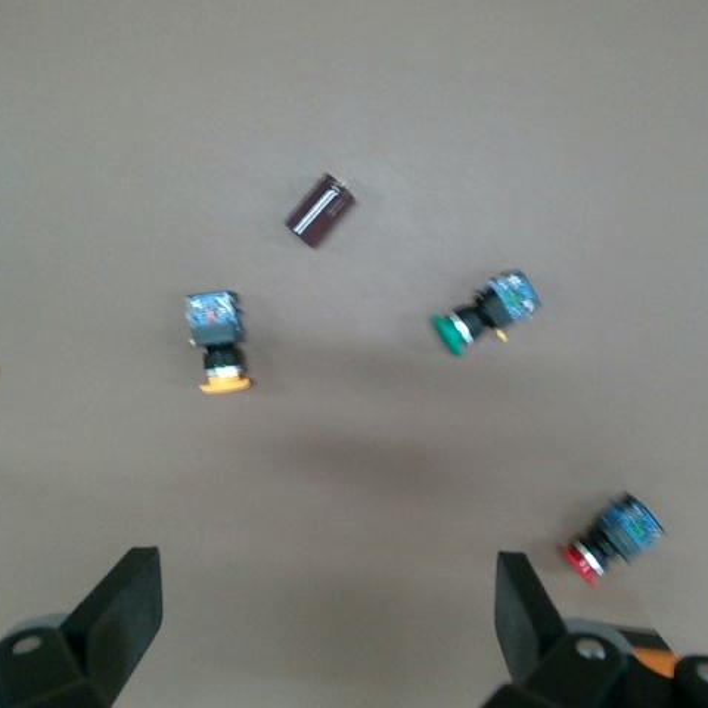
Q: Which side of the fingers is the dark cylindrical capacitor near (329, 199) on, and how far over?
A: From here, 0.7 inches to the left.
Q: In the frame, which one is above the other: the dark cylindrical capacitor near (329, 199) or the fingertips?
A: The dark cylindrical capacitor near (329, 199) appears above the fingertips in the frame.
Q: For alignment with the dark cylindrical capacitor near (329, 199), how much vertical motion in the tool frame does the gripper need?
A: Looks like 5.7 inches up.
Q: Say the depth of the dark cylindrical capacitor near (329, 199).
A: 17.0 inches or so.
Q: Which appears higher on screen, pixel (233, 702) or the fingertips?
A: In the picture, the fingertips appear higher than pixel (233, 702).
